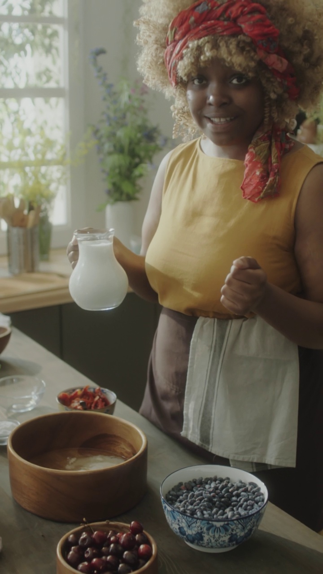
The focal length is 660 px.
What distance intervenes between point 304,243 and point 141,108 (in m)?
1.68

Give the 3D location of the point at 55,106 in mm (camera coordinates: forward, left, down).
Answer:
(2885, 464, -795)

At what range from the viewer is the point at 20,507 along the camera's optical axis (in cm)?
113

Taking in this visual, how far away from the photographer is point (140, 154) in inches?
109

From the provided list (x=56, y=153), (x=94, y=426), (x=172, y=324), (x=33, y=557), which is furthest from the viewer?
(x=56, y=153)

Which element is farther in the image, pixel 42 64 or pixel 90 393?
pixel 42 64

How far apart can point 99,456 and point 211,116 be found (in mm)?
714

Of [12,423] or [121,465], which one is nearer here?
[121,465]

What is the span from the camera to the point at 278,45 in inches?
51.9

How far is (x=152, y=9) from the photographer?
58.2 inches

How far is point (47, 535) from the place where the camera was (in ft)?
3.46

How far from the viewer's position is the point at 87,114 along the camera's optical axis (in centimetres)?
295

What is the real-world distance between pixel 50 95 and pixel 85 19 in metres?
0.35

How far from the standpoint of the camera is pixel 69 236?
3057 millimetres

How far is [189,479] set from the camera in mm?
1105

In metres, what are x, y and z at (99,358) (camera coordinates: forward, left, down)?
(2.70, 0.25, 0.30)

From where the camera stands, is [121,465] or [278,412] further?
[278,412]

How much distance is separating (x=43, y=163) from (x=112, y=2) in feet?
2.55

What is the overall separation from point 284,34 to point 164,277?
570 millimetres

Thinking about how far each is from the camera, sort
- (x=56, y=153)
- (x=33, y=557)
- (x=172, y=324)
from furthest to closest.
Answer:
(x=56, y=153) → (x=172, y=324) → (x=33, y=557)

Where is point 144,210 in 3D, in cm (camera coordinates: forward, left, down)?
(317, 8, -37)

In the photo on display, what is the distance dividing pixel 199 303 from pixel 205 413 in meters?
0.24

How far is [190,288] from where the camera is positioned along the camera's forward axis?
1.44m
